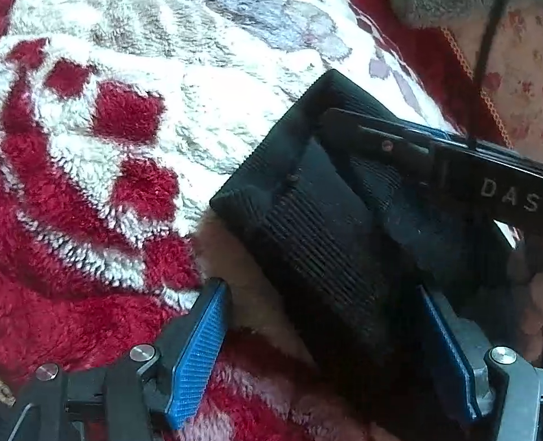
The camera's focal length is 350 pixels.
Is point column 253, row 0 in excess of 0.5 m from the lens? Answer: No.
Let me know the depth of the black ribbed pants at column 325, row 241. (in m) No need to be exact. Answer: Close to 0.12 m.
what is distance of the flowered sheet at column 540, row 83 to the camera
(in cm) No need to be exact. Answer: Its depth is about 33 cm.
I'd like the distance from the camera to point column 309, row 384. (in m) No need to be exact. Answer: Somewhere near 0.12 m.
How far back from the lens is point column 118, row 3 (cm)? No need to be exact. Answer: Looks like 14 cm.
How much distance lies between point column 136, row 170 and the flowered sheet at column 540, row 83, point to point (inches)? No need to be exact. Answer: 19 in or so.
